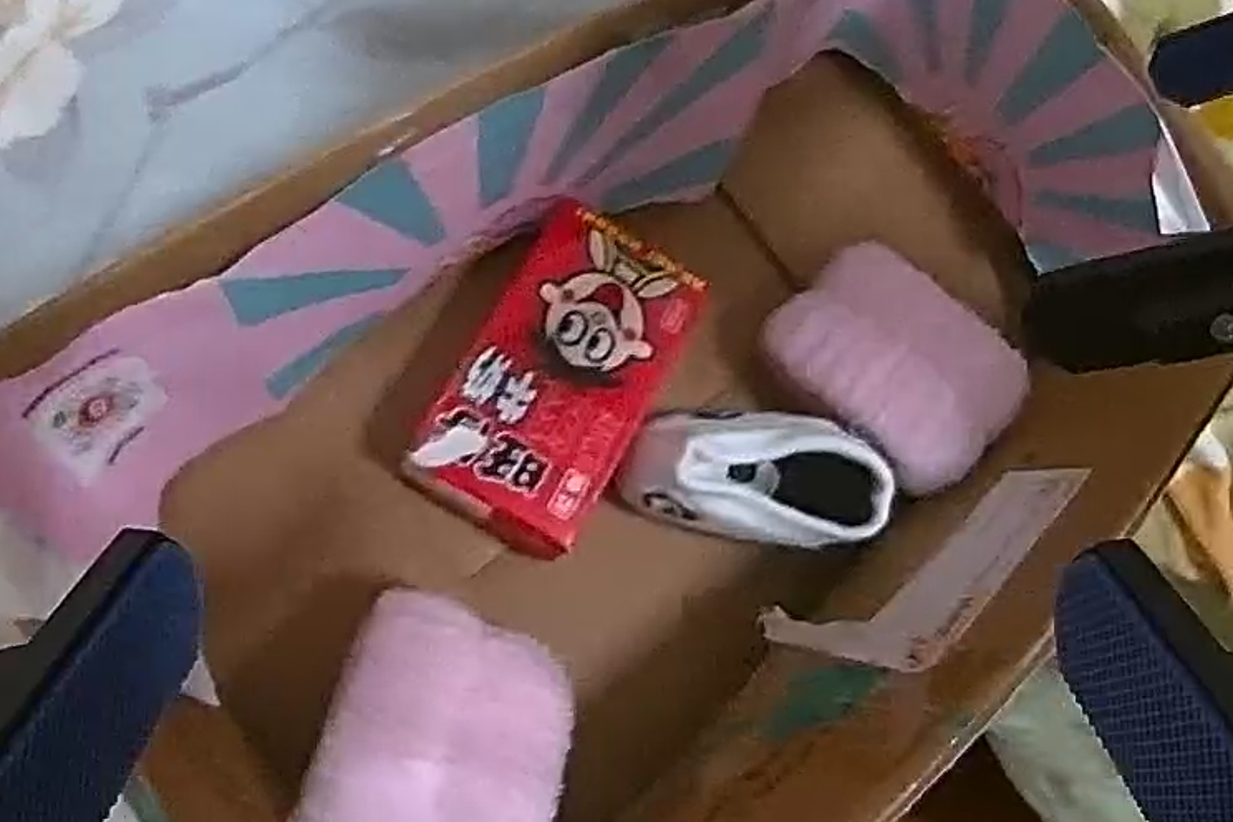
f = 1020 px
What distance is the red milk carton from the camera at? Tell me briefly. Not visible? Then just say "unknown". -> Maybe 272 mm.
Give the pixel coordinates of a white panda sock. Not visible? Then just say "unknown". -> <769, 481>
